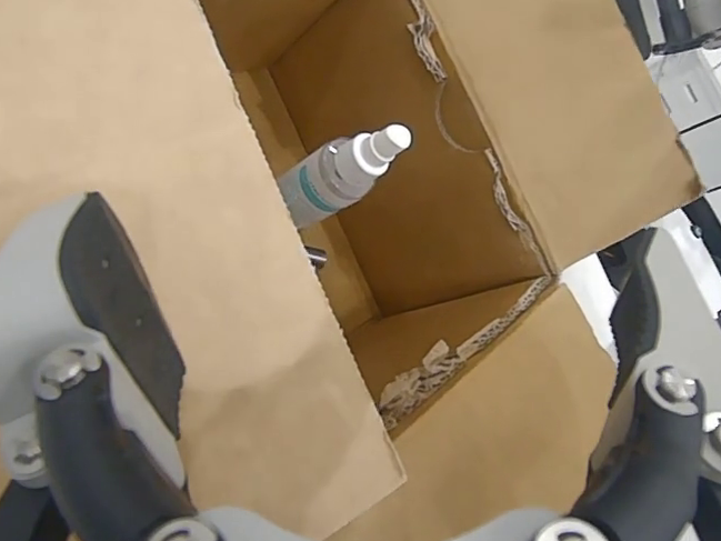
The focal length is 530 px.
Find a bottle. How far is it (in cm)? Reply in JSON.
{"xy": [340, 169], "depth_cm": 30.2}
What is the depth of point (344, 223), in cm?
41.3
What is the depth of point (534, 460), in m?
0.234
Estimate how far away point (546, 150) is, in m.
0.328
